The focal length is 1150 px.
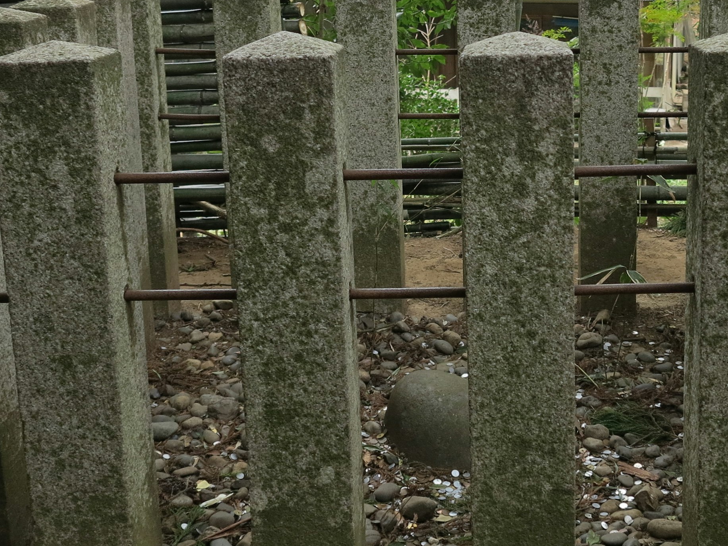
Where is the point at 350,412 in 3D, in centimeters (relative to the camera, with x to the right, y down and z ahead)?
(-2, 27, 231)

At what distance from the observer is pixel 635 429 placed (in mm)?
3815

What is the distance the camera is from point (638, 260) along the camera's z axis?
5.57 meters

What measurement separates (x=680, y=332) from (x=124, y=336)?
2.81 m

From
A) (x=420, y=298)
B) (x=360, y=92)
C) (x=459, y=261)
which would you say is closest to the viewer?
(x=420, y=298)

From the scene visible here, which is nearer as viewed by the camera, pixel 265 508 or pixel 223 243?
pixel 265 508

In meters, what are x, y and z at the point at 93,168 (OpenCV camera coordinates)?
(-0.52, -0.20, 2.26)

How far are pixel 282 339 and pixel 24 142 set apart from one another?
624 mm

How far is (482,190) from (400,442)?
1728mm

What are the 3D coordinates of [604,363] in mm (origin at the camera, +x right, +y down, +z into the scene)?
(923, 348, 4359)

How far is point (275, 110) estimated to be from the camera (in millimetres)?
2174

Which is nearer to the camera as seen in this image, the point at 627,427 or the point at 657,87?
the point at 627,427

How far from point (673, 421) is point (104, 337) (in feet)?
7.30

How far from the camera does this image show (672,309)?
4875 millimetres

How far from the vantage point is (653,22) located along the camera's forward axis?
951 cm

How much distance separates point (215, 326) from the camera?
4.97m

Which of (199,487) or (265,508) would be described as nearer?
(265,508)

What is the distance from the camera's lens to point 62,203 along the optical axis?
2.28 metres

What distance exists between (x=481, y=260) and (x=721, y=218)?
18.3 inches

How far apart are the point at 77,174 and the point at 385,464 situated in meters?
1.74

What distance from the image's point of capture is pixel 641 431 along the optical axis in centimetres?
380

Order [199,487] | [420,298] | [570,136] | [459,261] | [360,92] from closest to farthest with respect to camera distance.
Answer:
[570,136] < [420,298] < [199,487] < [360,92] < [459,261]

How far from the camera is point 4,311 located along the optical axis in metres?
2.93
